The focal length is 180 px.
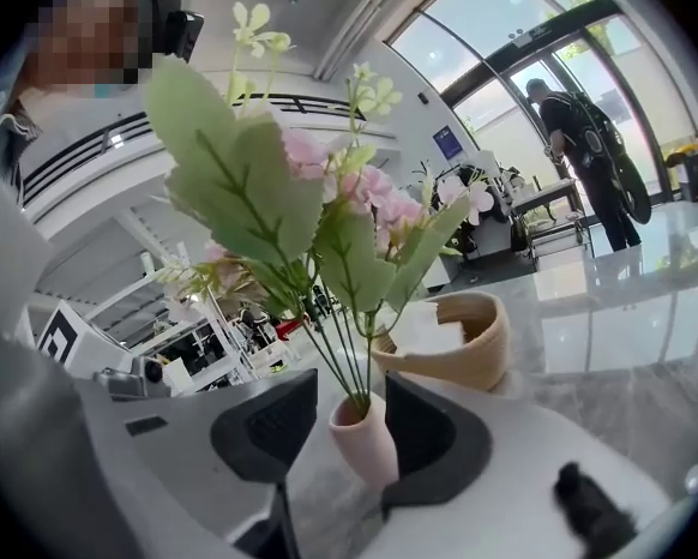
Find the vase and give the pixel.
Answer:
[365, 438]

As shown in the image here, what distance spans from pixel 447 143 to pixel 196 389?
4012mm

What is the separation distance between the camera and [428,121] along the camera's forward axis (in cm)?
217.4

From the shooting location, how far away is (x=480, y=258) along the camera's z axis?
105.35 inches

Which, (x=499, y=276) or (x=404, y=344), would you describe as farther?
(x=499, y=276)

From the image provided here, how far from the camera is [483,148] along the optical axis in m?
1.986

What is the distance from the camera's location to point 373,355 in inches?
8.92

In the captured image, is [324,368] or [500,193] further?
[500,193]

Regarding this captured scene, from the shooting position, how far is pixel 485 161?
1.810 m

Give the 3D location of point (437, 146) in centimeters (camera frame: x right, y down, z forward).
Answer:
(136.6, -206.6, 228.9)

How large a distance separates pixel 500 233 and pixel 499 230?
1.61 inches

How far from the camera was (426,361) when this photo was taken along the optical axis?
6.64 inches

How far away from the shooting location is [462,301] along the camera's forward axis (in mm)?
253

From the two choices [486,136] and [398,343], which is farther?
[486,136]

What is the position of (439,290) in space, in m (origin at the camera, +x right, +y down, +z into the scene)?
(1.527, 0.191, 2.867)

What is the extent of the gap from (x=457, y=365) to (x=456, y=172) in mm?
2893

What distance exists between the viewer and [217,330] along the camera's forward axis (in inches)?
44.19

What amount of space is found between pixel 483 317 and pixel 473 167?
279.3 centimetres
